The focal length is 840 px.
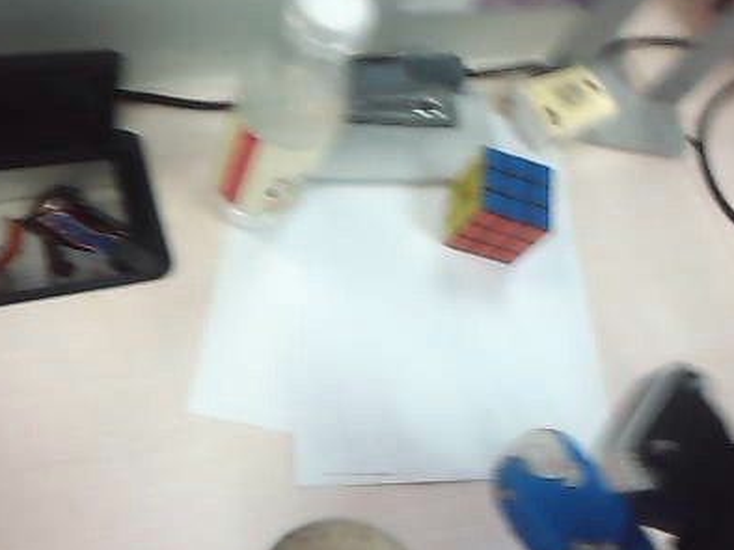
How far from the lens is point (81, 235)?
54.4cm

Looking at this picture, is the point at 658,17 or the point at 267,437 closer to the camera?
the point at 267,437

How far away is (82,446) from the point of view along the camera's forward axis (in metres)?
0.489

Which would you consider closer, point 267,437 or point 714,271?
point 267,437

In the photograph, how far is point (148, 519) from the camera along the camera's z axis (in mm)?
485

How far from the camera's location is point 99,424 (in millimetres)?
497

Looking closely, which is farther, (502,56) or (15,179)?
(502,56)

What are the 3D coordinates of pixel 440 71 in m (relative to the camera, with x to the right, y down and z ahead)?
(0.056, -0.154, 0.637)

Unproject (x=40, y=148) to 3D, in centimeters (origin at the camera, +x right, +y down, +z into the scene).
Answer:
(-21.3, -8.3, 54.6)

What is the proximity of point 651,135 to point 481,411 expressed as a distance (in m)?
0.331

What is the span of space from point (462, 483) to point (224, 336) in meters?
0.183

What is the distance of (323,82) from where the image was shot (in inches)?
18.14

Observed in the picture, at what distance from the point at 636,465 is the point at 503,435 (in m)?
0.188

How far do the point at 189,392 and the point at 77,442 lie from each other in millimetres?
70

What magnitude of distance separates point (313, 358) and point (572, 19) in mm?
354

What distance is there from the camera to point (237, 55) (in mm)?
599

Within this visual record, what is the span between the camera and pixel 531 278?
0.651 m

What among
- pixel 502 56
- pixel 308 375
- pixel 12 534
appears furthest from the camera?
pixel 502 56

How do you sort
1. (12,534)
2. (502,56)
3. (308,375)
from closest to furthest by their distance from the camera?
(12,534), (308,375), (502,56)

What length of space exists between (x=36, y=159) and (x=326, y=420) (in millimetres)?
254

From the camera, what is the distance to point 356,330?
0.580m

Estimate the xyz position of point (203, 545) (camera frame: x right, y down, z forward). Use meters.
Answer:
(-0.093, 0.154, 0.489)

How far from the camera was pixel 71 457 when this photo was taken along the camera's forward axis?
0.485 metres
